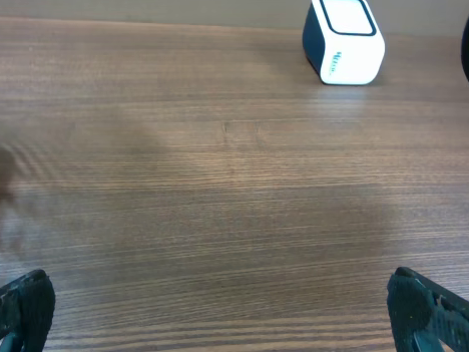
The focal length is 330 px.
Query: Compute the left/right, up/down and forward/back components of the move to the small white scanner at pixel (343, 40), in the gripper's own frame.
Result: right: 15.9 cm, up: 4.0 cm, forward: 39.3 cm
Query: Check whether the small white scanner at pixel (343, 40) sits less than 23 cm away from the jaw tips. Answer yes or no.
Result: no
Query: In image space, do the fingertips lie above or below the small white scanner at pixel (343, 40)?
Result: below
